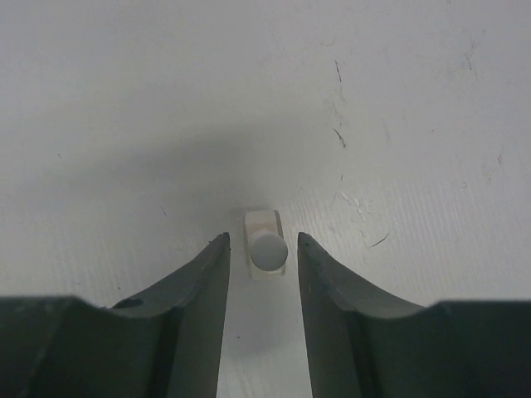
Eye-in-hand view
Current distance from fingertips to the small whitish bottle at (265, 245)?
3 mm.

